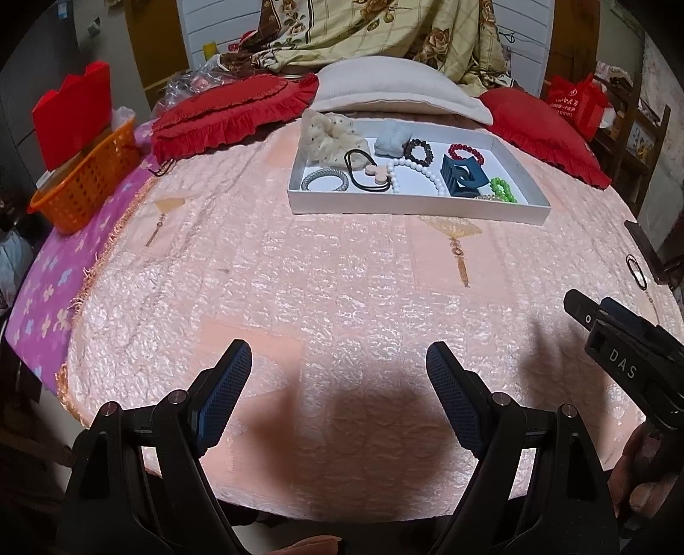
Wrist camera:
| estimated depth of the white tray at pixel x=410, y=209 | 27.9cm. |
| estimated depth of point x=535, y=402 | 15.7cm. |
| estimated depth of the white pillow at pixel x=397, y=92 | 41.0cm. |
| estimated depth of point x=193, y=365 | 19.1cm. |
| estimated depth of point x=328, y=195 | 27.0cm. |
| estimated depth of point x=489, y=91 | 48.6cm. |
